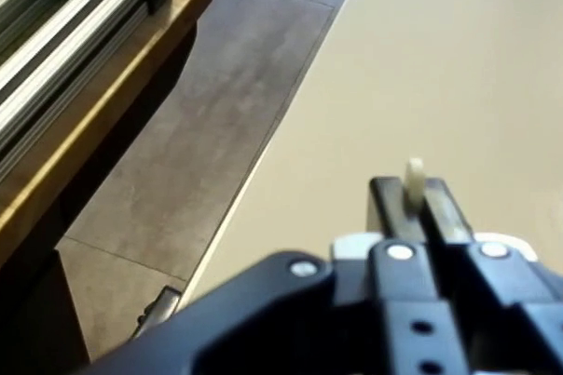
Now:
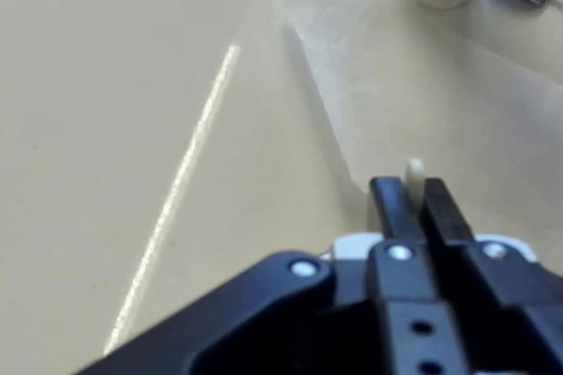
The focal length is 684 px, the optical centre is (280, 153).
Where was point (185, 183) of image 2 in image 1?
out of view
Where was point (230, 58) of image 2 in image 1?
hidden
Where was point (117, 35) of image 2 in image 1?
hidden
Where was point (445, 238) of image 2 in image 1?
on the gripper
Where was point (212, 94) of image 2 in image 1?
hidden
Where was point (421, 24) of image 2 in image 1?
out of view
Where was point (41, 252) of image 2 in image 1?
out of view
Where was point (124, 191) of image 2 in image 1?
out of view
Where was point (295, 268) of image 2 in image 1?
on the gripper
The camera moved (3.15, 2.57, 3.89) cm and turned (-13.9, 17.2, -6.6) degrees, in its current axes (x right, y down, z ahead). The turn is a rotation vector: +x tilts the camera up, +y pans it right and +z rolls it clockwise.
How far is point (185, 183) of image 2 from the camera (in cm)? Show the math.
Match in image 1: out of view, so can't triangulate
Depth by eye ≈ 25.8 cm
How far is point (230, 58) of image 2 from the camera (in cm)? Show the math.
Match in image 1: hidden, so can't triangulate
Depth by eye ≈ 29.2 cm
